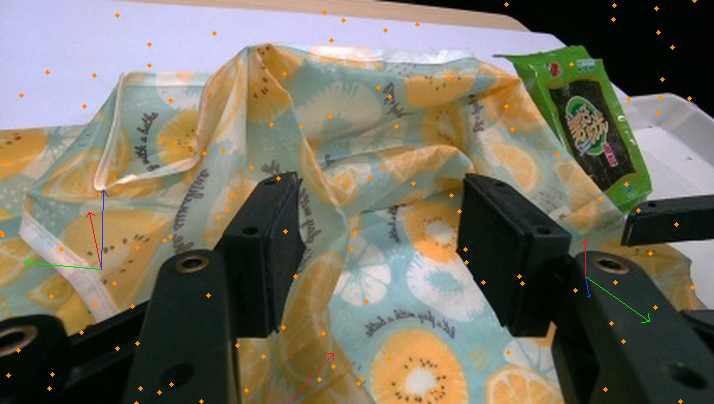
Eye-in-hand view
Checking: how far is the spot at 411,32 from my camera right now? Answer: 40.5 centimeters
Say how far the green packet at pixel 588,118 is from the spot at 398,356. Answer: 23.8 centimeters
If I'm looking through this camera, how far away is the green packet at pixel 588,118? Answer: 28.3 centimeters
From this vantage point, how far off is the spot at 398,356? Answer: 17.4 centimeters
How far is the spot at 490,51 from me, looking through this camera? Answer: 44.3 centimeters
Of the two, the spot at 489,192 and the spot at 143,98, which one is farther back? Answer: the spot at 143,98
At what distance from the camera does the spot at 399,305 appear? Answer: 19.1 centimeters
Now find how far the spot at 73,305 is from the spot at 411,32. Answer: 39.3 centimeters
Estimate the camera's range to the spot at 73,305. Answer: 12.3 centimeters
